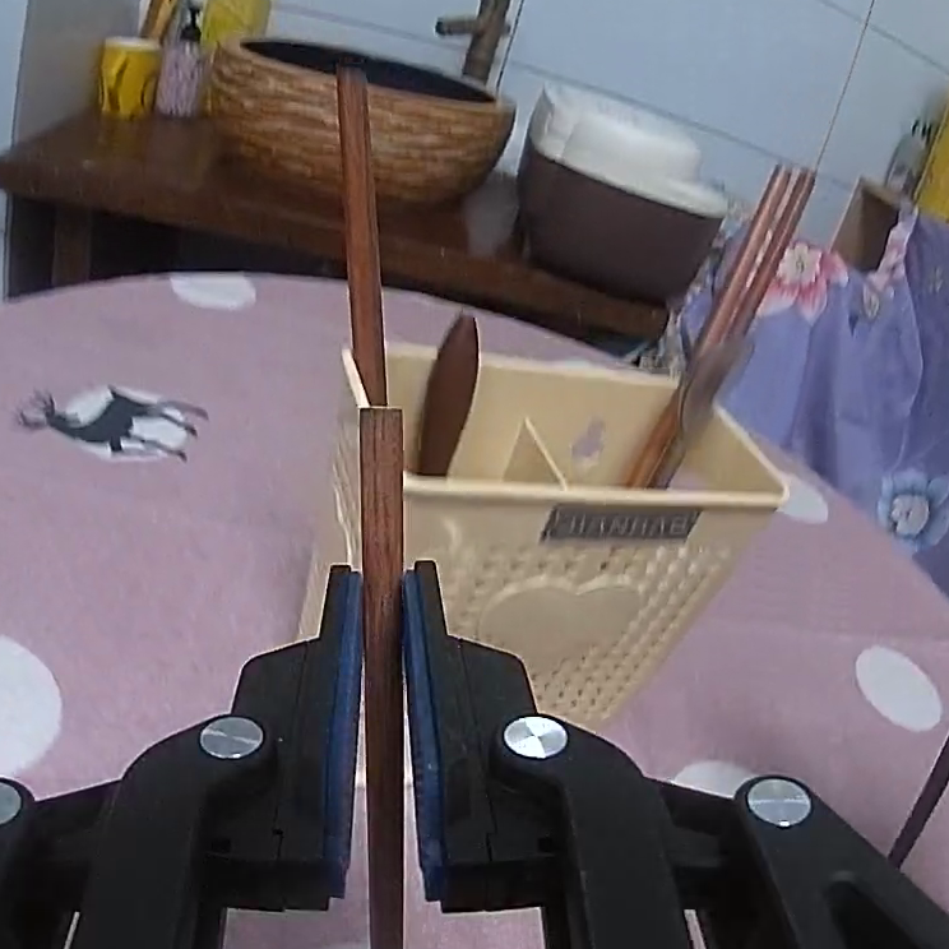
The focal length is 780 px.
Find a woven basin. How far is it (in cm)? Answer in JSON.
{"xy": [441, 133], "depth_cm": 81.6}
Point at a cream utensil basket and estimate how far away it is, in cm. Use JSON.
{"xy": [561, 570], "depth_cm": 22.0}
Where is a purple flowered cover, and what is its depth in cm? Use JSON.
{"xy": [930, 380], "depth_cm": 92.5}
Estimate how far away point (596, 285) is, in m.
0.83
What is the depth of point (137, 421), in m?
0.44
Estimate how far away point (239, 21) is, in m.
1.05
